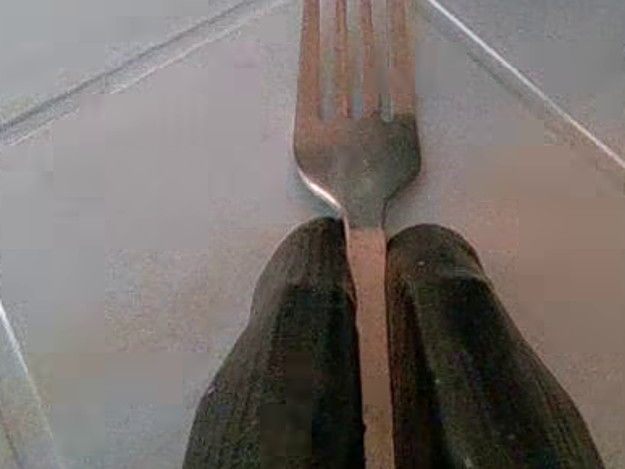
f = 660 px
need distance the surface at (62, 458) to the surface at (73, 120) 66 mm
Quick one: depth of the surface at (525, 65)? 134 mm
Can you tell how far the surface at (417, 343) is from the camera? 69 mm
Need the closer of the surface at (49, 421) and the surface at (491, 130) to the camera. the surface at (49, 421)
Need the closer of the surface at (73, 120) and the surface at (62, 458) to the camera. the surface at (62, 458)
